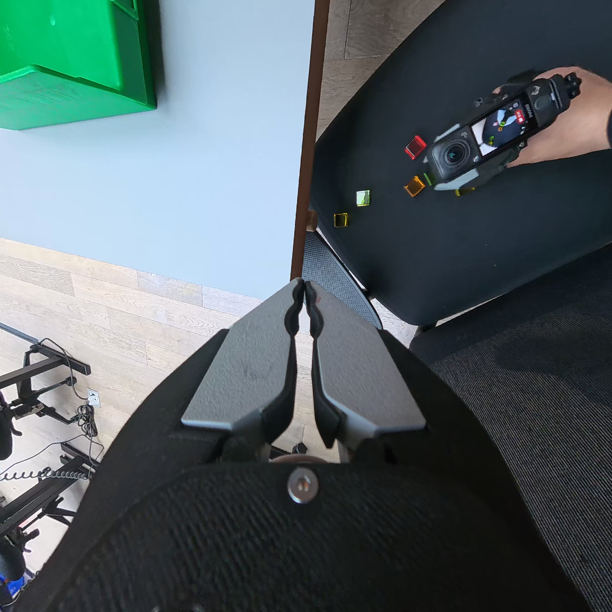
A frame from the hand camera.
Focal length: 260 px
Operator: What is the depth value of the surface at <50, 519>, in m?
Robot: about 2.622 meters
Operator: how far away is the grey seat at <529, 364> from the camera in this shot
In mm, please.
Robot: about 310 millimeters
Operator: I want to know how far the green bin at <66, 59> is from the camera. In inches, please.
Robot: about 11.3 inches
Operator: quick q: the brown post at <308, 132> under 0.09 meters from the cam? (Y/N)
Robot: N
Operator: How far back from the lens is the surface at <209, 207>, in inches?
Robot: about 10.9 inches
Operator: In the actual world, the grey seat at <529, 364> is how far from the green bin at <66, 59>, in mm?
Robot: about 641 millimeters
